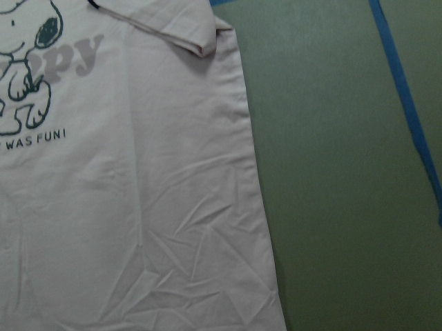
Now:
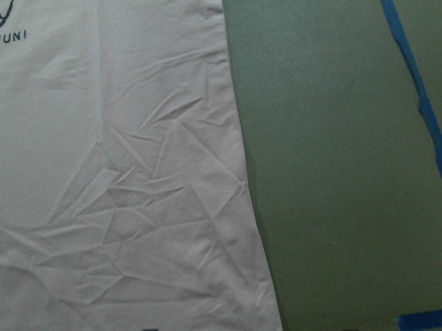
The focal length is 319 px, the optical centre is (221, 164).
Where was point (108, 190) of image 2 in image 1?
[151, 292]
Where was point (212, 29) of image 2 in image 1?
[239, 134]
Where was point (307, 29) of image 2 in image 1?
[329, 136]
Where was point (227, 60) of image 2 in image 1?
[254, 166]
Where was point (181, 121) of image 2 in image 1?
[214, 227]
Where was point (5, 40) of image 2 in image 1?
[47, 138]
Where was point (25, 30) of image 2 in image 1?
[64, 129]
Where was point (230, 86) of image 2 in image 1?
[258, 193]
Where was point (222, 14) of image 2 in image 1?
[248, 119]
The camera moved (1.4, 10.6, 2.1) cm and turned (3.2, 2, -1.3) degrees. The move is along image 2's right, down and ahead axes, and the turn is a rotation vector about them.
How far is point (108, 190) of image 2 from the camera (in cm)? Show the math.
Match in image 1: (151, 292)
Lens distortion: small
Corrected for the turn = (151, 292) rotated by (-3.2, -2, 1.3) degrees = (134, 313)
Parallax in y = 313 - 190 = 123 px
Pixels from centre = 313 - 164 = 149 px
Depth = (focal length * move down - pixels from centre * move ahead) / parallax = (319 * 10.6 - 149 * 2.1) / 123 = (3381.4 - 312.9) / 123 = 3068.5 / 123 = 24.9 cm
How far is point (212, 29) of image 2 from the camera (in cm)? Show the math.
Match in image 1: (239, 134)
Lens distortion: small
Corrected for the turn = (239, 134) rotated by (-3.2, -2, 1.3) degrees = (228, 152)
Parallax in y = 152 - 29 = 123 px
Pixels from centre = 152 - 164 = -12 px
Depth = (focal length * move down - pixels from centre * move ahead) / parallax = (319 * 10.6 - (-12) * 2.1) / 123 = (3381.4 - (-25.2)) / 123 = 3406.6 / 123 = 27.7 cm
